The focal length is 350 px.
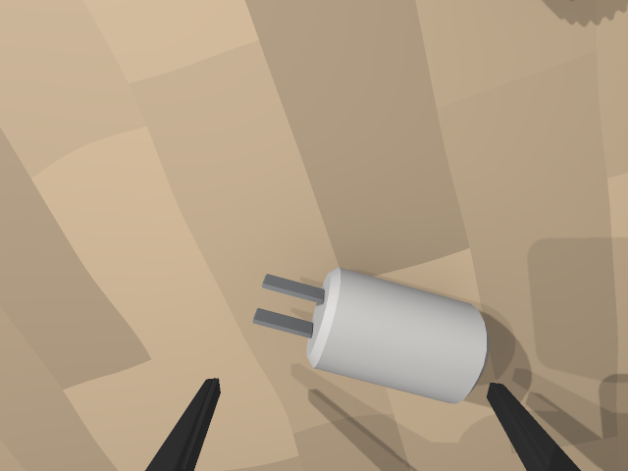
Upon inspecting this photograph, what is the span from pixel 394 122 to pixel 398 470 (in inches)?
5.62

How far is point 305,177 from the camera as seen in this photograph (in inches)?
4.17

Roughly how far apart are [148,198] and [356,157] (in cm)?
6.7

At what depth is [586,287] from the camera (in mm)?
114

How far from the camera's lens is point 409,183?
0.345 feet

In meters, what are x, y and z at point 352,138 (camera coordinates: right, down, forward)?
(0.011, -0.028, 0.101)

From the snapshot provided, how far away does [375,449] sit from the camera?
0.145 m

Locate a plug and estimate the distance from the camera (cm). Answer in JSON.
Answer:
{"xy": [387, 334], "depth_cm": 9.3}

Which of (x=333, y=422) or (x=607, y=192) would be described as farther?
(x=333, y=422)

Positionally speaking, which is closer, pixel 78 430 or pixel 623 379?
pixel 623 379

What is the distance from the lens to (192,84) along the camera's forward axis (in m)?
0.098

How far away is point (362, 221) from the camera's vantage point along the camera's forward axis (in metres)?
0.110

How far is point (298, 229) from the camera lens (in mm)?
112

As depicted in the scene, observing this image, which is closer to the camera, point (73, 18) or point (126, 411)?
point (73, 18)

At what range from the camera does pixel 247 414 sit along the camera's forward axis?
0.463ft

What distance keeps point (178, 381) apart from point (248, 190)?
8.4 centimetres

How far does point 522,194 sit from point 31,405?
0.204m

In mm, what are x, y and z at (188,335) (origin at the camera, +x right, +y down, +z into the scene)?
(-46, 37, 129)
